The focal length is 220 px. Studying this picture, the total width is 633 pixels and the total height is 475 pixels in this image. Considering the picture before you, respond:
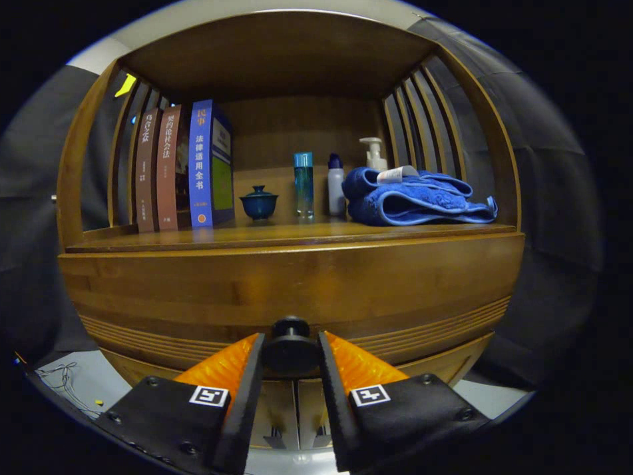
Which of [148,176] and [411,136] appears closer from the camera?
[148,176]

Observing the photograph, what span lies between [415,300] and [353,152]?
0.432m

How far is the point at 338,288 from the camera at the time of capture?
14.3cm

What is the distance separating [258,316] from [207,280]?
0.045 m

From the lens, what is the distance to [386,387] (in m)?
0.062

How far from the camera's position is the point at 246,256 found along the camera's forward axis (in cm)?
13.2

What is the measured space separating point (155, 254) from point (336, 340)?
14.4cm

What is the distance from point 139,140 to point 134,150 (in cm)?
2.3

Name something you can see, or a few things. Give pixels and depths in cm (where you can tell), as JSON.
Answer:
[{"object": "countertop", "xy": [142, 242]}, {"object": "dark round knob", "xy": [291, 344], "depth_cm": 11.3}, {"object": "folded blue towel", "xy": [417, 196], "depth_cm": 20.6}, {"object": "white bottle", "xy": [335, 186], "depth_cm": 40.2}, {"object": "pump dispenser", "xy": [373, 153], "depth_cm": 39.9}, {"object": "small lidded blue cup", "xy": [259, 201], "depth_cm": 36.9}]

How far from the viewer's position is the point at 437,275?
6.03 inches

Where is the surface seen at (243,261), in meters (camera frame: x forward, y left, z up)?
(0.132, 0.046, -0.017)

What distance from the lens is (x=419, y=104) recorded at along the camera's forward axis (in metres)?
0.326

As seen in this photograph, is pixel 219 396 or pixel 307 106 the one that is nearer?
pixel 219 396

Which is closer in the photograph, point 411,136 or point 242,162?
point 411,136

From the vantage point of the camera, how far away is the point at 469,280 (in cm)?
16.0

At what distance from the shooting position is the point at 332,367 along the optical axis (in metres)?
0.091

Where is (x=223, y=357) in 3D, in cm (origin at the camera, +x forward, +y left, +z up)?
(9.6, 5.0, -7.7)

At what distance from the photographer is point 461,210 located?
7.97 inches
